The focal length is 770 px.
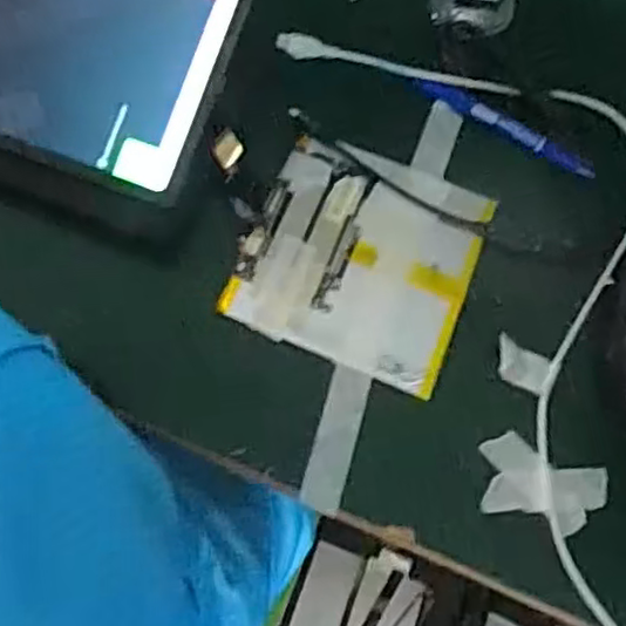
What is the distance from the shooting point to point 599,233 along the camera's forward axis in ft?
1.46

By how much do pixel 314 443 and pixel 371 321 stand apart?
7.3cm

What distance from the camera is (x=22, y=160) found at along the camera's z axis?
428 millimetres

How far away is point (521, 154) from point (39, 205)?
0.29 meters

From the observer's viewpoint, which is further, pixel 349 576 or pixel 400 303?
pixel 349 576

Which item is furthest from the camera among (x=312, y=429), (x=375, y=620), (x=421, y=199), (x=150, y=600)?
(x=375, y=620)

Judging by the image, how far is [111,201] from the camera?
42.4cm

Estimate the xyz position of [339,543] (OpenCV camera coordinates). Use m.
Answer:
(0.030, 0.262, 0.902)

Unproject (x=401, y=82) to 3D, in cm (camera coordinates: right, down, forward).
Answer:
(5.5, -14.3, 46.7)

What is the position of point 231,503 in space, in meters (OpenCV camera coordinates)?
(-0.057, 0.131, 0.542)

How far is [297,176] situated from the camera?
449mm

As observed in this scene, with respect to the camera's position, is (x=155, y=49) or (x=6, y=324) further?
(x=155, y=49)

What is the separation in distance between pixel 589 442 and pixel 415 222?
5.99 inches

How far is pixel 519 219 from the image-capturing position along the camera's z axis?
1.467ft

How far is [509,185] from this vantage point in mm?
456

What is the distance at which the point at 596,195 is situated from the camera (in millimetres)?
454

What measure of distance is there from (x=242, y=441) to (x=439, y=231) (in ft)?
0.54

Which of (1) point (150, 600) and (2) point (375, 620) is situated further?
(2) point (375, 620)

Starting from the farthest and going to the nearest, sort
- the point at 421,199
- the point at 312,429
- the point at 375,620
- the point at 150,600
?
the point at 375,620 → the point at 421,199 → the point at 312,429 → the point at 150,600

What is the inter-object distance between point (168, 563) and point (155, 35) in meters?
0.28

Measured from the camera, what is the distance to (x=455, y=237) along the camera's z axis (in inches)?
17.45

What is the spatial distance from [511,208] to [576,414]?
0.12 m

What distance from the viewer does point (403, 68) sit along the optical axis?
0.47 m
